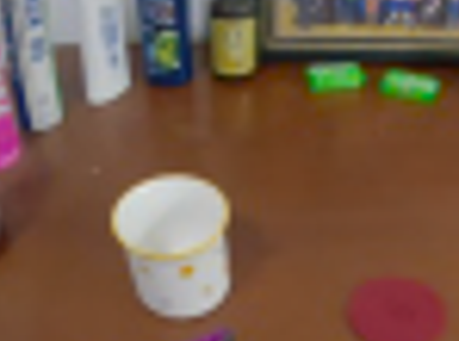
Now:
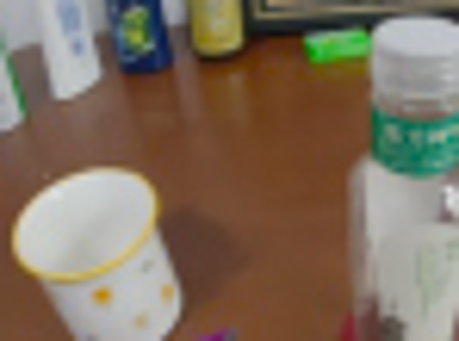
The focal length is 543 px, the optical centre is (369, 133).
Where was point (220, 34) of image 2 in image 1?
[236, 59]
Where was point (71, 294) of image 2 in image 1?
[158, 269]
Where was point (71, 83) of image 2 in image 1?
[104, 90]
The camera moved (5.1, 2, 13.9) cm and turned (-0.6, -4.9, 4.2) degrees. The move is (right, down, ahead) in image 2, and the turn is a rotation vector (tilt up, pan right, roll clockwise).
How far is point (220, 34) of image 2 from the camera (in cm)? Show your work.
Same point in image 1: (236, 59)
Lens distortion: too large to triangulate
Depth ~ 64.5 cm
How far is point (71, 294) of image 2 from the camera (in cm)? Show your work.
Same point in image 1: (158, 269)
Lens distortion: too large to triangulate
Depth ~ 26.2 cm
